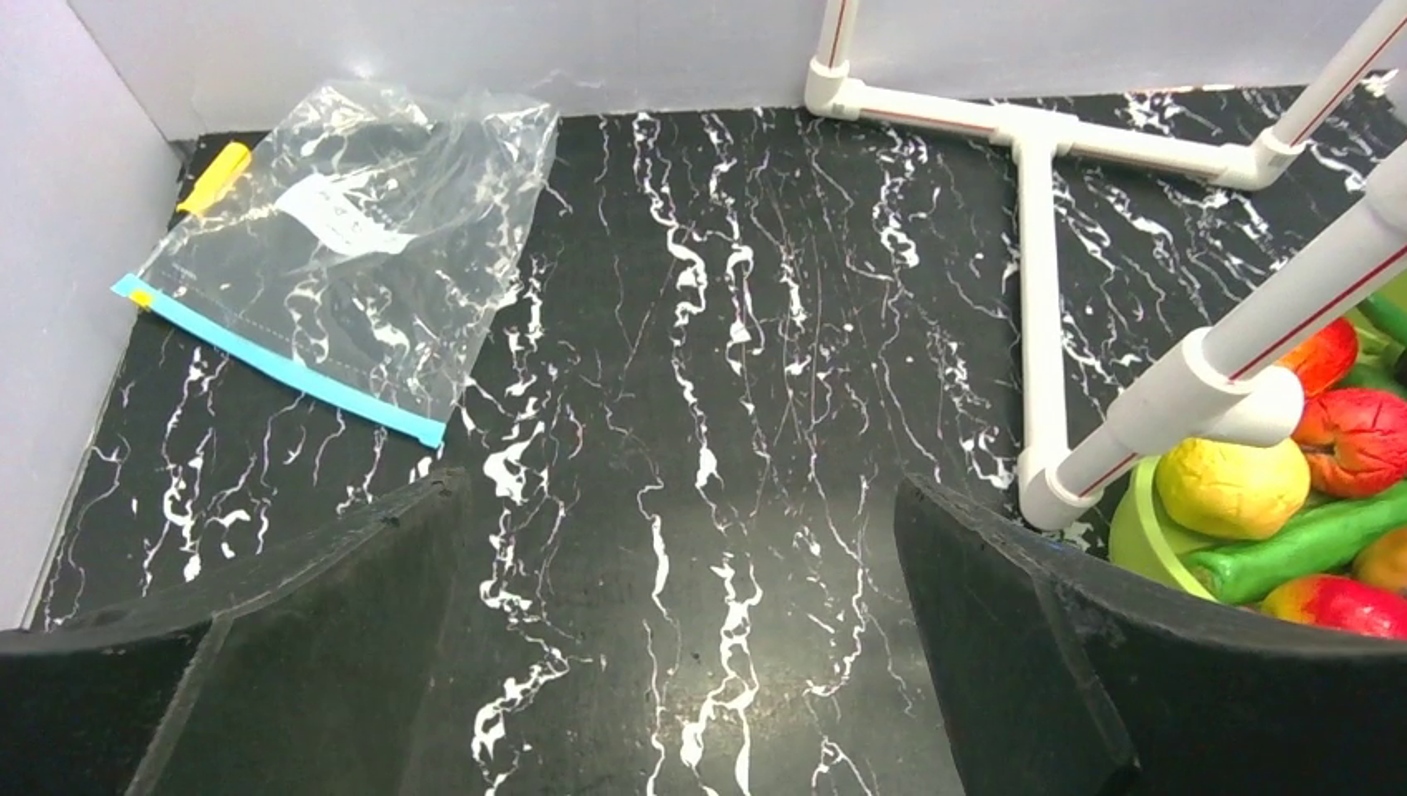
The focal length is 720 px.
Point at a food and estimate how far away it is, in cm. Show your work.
Position in the image: (1351, 435)
Edges: (1349, 388), (1349, 498)
Size in the image = 498 − 388 = 110 px
Physical size ≈ 6.7 cm
Depth = focal length × physical size ÷ size in the image = 720 × 6.7 ÷ 110 = 43.9 cm
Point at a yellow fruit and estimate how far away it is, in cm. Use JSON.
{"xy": [1233, 488], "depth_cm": 39.6}
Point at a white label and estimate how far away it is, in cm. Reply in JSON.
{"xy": [314, 199], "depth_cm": 55.4}
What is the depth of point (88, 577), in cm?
40.3
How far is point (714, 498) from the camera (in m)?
0.447
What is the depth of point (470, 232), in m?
0.554
